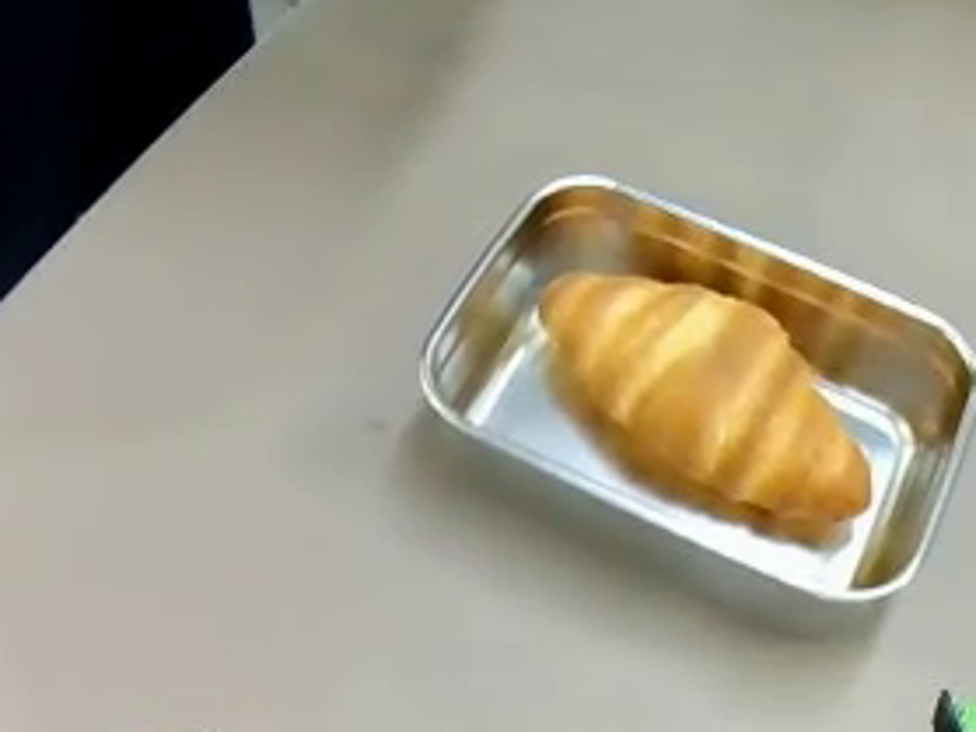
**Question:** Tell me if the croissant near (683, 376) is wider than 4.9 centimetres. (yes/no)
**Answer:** yes

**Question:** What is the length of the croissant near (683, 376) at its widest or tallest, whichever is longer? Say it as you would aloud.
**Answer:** thirteen centimetres

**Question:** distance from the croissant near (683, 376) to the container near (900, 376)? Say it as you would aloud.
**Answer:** nine centimetres

